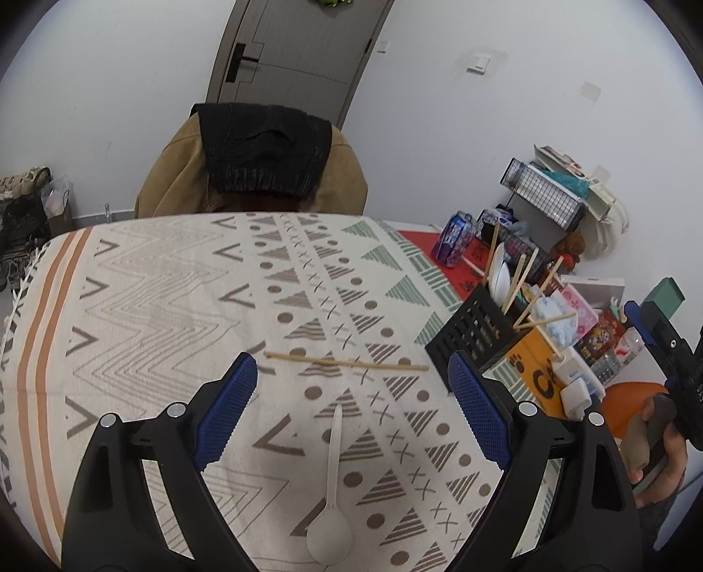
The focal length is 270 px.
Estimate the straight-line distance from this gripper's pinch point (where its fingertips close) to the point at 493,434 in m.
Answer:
0.08

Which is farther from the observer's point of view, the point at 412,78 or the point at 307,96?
the point at 307,96

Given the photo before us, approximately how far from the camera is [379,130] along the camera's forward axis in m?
1.31

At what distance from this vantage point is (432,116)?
1.01 m

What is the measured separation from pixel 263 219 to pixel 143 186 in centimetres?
28.2

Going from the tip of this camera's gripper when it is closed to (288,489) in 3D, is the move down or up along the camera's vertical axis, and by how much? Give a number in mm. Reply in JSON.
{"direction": "down", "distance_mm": 135}

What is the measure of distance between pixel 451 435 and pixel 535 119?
98.2 cm

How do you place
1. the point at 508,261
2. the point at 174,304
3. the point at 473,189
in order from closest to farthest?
the point at 174,304 → the point at 508,261 → the point at 473,189

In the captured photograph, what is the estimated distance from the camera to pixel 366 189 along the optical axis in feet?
2.08

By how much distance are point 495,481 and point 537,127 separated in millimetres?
993

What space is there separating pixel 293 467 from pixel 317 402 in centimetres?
7.0

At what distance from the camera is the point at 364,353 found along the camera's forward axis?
0.30 m

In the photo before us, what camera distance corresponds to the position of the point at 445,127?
97.1 cm

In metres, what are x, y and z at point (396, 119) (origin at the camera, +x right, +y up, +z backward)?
(0.233, 0.830, -1.190)

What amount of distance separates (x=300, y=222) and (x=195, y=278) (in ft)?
0.75

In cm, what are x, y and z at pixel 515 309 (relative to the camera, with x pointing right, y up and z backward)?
(18.7, -3.2, -26.8)

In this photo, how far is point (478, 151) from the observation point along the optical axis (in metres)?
0.87

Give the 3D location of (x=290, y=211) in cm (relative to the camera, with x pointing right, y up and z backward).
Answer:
(-13.1, 15.0, -55.7)

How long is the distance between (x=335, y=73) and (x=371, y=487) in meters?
1.82

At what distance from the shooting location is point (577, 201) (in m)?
0.50

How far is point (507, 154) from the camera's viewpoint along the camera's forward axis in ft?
2.54

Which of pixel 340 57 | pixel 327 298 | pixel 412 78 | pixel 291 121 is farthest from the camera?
pixel 340 57

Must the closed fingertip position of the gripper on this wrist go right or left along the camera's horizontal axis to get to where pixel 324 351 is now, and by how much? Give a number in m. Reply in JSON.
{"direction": "left", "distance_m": 0.029}

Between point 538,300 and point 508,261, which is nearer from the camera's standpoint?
point 538,300

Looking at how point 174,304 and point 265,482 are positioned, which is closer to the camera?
point 265,482

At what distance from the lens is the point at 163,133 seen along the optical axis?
3.439ft

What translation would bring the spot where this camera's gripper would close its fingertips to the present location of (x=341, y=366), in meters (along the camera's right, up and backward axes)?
(-0.010, -0.056, -0.149)
